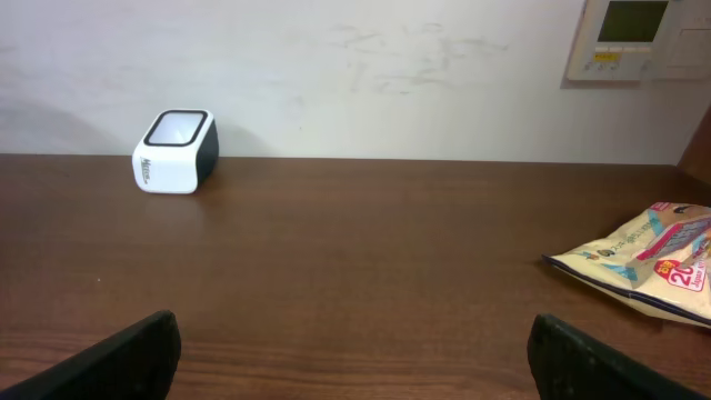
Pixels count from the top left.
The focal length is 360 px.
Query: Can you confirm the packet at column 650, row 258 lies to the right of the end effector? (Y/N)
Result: Y
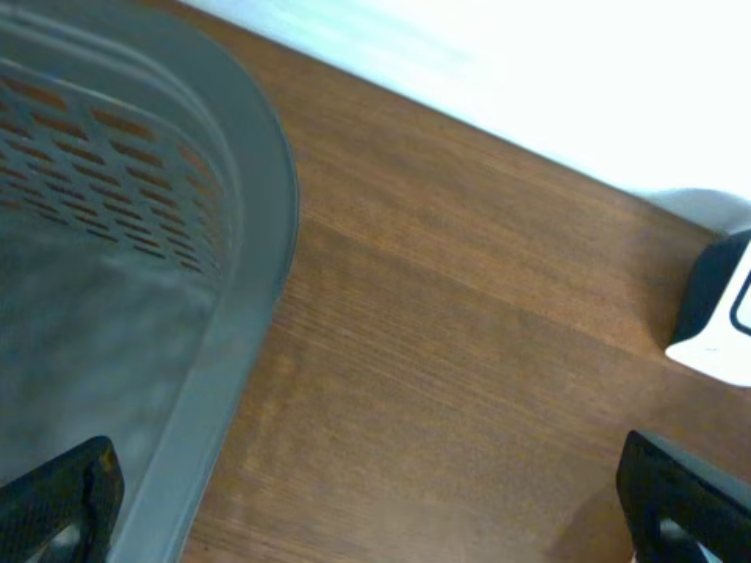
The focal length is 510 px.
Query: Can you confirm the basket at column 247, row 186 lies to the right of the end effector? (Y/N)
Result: N
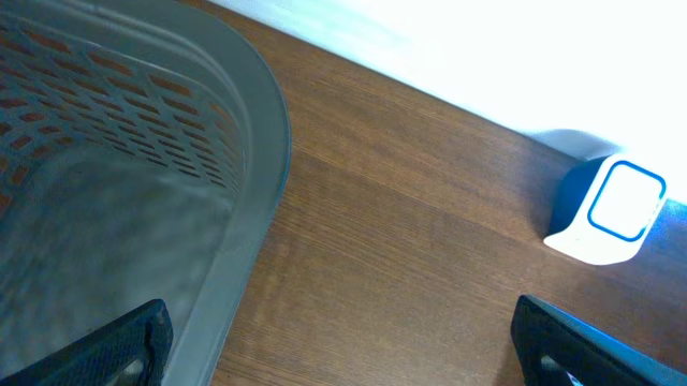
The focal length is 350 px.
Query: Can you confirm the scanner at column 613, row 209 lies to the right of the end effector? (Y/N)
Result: Y
